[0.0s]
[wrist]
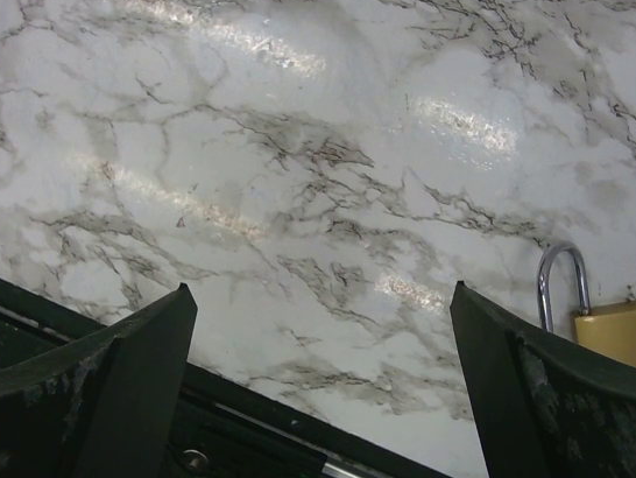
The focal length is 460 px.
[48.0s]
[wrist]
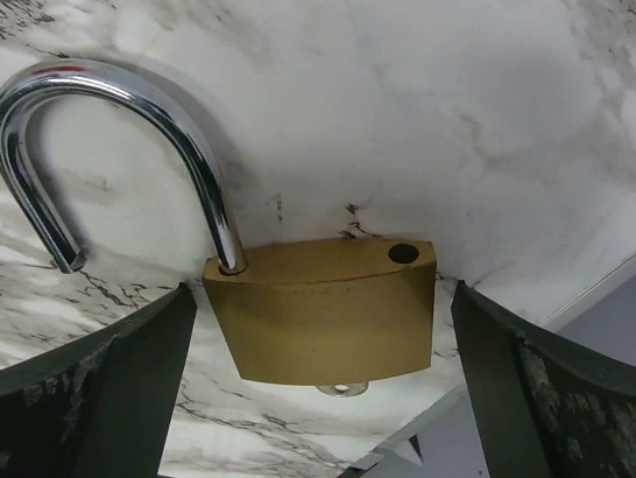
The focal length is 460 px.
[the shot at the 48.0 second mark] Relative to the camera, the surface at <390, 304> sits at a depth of 13.3 centimetres.
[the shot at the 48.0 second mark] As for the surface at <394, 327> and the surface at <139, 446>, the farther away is the surface at <394, 327>.
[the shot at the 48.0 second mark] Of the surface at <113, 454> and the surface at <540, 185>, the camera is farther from the surface at <540, 185>.
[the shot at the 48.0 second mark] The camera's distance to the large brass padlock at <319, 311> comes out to 13.3 centimetres.
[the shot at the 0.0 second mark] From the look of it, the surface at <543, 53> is 29.5 centimetres from the camera.
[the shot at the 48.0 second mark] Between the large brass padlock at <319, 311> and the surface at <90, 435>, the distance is 6.4 centimetres.
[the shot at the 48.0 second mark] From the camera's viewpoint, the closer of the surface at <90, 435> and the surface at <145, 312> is the surface at <90, 435>.
